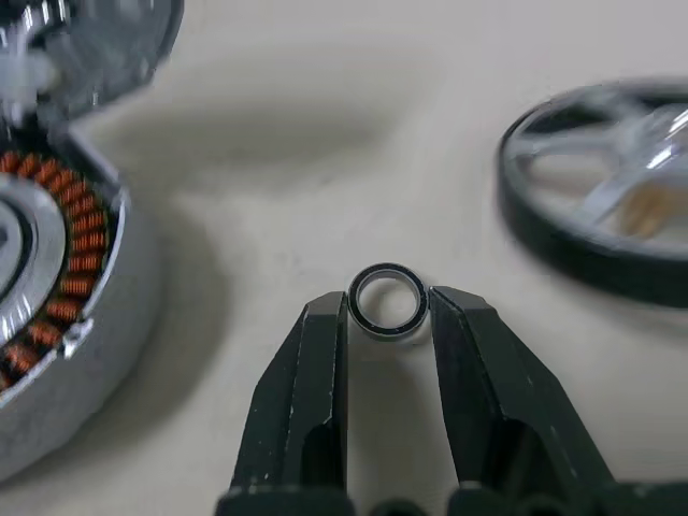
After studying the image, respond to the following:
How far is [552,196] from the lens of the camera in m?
0.132

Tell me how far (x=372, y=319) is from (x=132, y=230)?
6.4cm

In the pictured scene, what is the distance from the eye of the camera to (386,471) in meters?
0.090

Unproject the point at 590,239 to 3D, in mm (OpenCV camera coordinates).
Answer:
(60, -4, 100)

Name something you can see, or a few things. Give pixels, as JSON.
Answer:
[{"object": "tiny thin ring", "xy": [387, 270]}]

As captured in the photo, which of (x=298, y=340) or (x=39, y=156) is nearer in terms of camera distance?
(x=298, y=340)

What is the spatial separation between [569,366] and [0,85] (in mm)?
157

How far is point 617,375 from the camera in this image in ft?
0.327

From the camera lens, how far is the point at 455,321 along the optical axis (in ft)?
0.264

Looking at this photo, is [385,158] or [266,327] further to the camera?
[385,158]

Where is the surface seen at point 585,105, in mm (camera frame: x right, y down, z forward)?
(76, -47, 129)

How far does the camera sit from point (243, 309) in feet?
0.382

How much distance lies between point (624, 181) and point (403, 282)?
6.1cm

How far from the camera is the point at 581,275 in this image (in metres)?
0.109

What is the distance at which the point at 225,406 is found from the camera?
0.102m

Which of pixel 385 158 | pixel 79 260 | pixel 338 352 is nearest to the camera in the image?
pixel 338 352

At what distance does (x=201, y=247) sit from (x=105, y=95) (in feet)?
0.158

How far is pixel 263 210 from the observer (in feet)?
0.446
